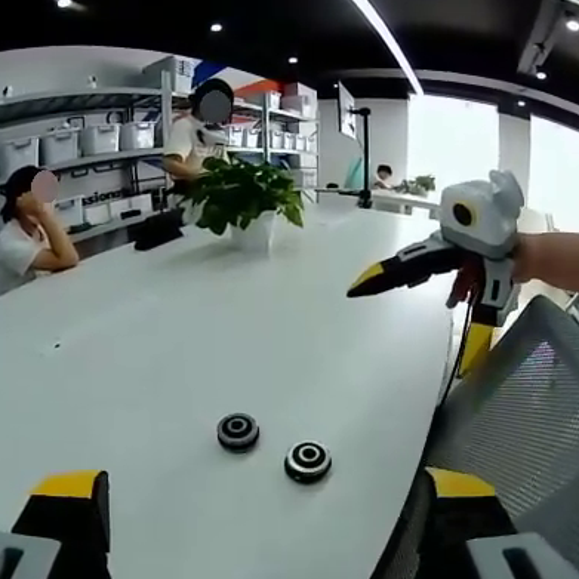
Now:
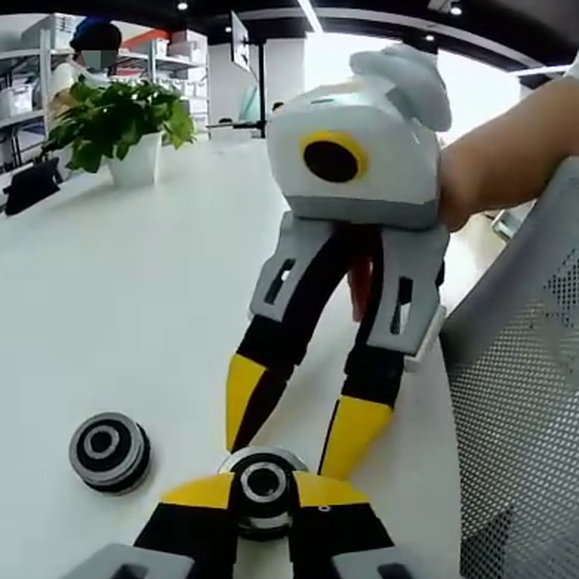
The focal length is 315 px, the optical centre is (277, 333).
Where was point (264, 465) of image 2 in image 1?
[310, 447]
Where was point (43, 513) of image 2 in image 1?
[190, 455]
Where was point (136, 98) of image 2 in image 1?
[258, 178]
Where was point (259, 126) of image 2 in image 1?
[362, 195]
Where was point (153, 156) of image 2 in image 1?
[269, 227]
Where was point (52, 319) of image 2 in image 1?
[198, 354]
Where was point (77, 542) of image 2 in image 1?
[208, 470]
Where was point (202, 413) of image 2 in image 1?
[288, 423]
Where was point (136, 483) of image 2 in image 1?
[249, 447]
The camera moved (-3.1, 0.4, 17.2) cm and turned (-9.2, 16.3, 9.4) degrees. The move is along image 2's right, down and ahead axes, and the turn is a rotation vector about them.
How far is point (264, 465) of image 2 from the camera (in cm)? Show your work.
In image 1: (310, 447)
Lens distortion: too large to triangulate
Depth ≈ 12.6 cm
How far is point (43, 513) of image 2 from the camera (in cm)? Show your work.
In image 1: (190, 455)
Lens distortion: too large to triangulate
Depth ≈ 11.1 cm
